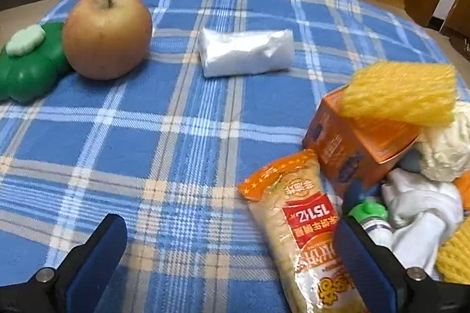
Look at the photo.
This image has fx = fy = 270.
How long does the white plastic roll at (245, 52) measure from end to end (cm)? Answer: 7 centimeters.
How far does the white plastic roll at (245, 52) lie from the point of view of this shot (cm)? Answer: 19 centimeters.
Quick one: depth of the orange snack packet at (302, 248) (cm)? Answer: 11 centimeters.
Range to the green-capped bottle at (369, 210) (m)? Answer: 0.11 meters.
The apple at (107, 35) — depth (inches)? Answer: 6 inches.
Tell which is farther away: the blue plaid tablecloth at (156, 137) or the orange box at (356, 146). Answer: The blue plaid tablecloth.
